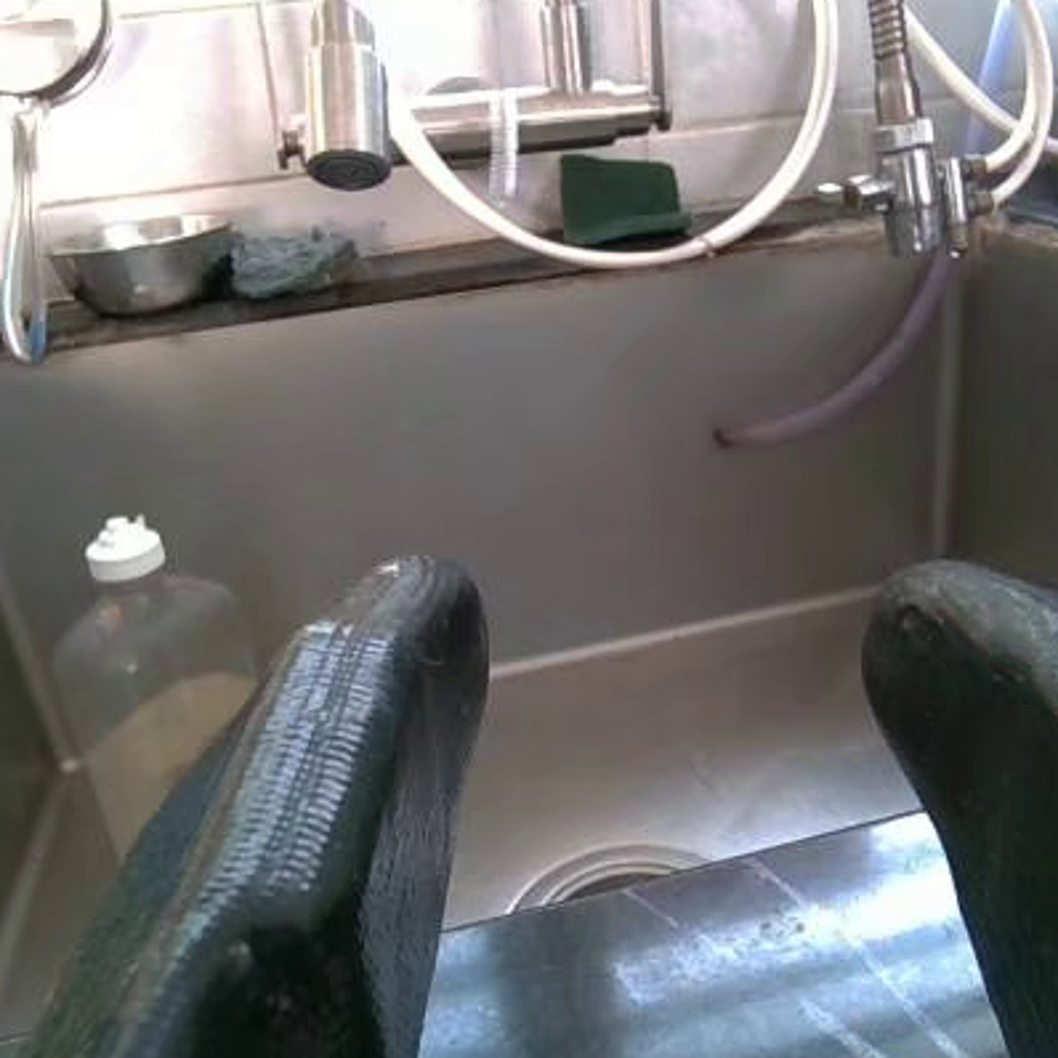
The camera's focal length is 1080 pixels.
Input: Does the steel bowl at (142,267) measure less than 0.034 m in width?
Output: no
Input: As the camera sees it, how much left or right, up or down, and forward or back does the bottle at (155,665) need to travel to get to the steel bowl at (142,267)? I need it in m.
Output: left 0.019 m, then up 0.171 m, then forward 0.031 m
